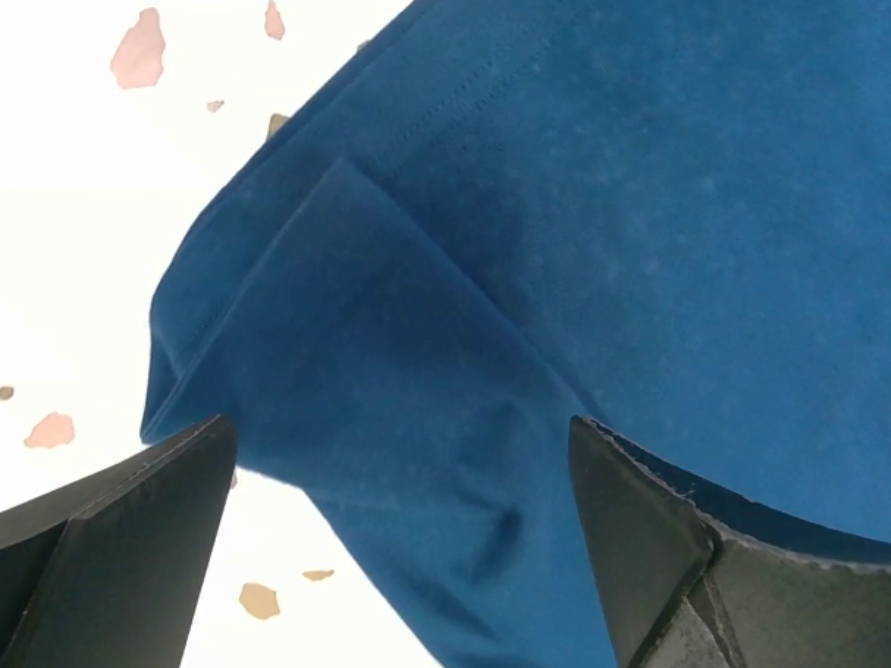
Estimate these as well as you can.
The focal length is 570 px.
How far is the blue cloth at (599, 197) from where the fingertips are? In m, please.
0.083
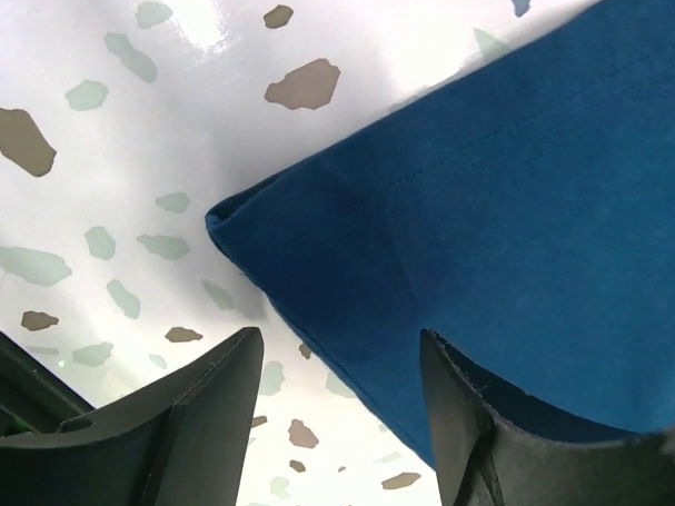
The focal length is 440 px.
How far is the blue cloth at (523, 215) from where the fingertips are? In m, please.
0.074
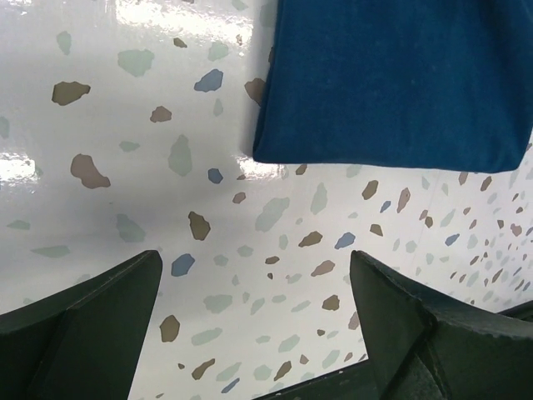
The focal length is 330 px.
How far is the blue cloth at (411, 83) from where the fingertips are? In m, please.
0.143
